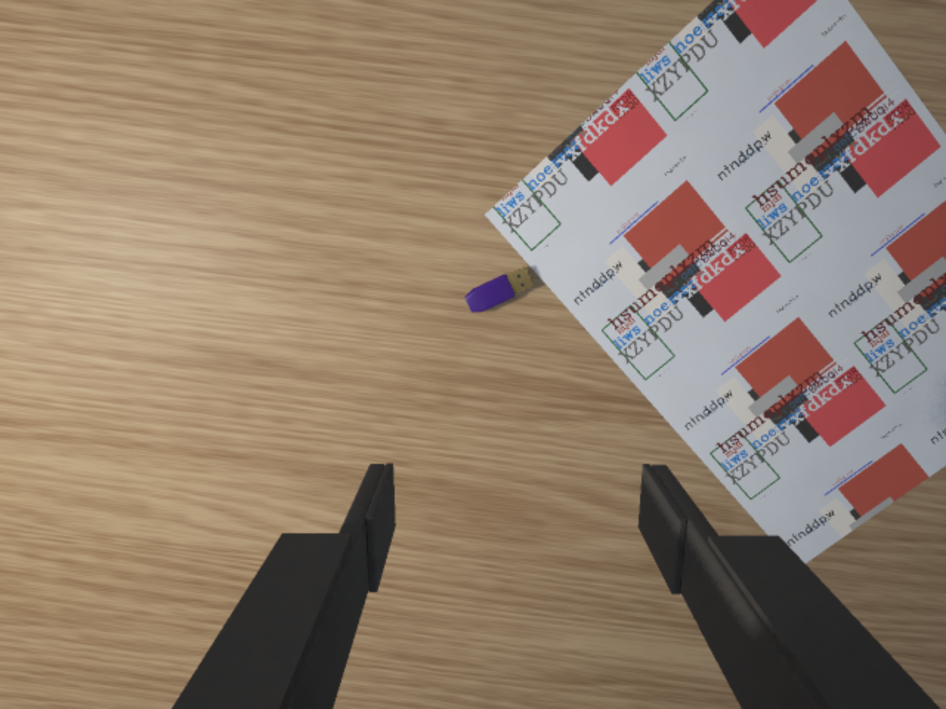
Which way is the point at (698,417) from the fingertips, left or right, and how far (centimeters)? right: 12.1 centimeters
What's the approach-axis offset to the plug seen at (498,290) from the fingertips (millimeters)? 178 millimeters
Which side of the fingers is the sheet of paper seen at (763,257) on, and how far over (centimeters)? right: 14.9 centimeters
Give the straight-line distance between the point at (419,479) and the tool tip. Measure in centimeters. 20.9 centimeters
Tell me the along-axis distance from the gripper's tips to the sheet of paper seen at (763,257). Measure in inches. 7.2 inches
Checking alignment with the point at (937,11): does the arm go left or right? right
